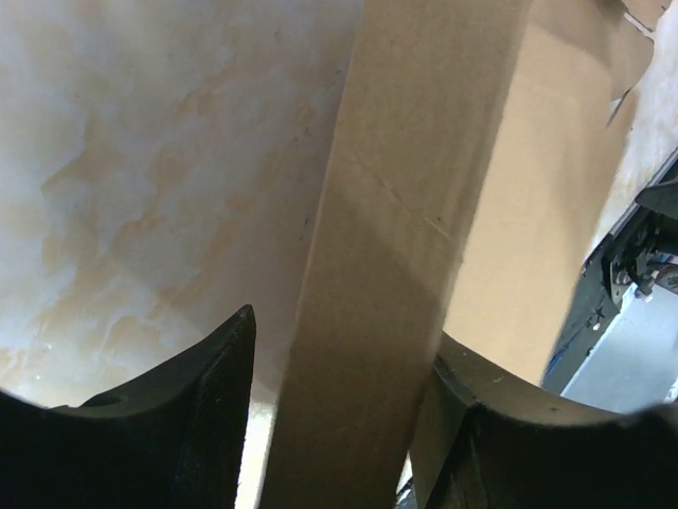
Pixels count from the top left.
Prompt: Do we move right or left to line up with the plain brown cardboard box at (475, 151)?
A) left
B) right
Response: B) right

